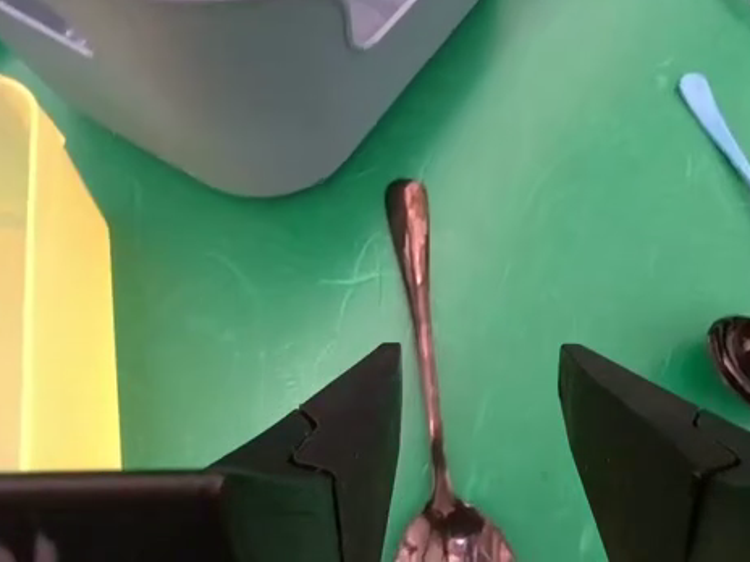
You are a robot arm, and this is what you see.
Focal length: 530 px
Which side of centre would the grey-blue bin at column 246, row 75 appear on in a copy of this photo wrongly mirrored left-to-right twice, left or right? Left.
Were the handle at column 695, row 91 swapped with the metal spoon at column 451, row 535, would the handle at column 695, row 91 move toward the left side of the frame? Yes.
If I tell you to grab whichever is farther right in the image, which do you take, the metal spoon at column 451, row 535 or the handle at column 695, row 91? The handle.
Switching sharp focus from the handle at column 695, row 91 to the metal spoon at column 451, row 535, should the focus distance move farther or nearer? Nearer.
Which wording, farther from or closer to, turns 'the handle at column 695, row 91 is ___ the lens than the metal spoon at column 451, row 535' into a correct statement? Farther from.
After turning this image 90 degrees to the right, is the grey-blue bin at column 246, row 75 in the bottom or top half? Top.
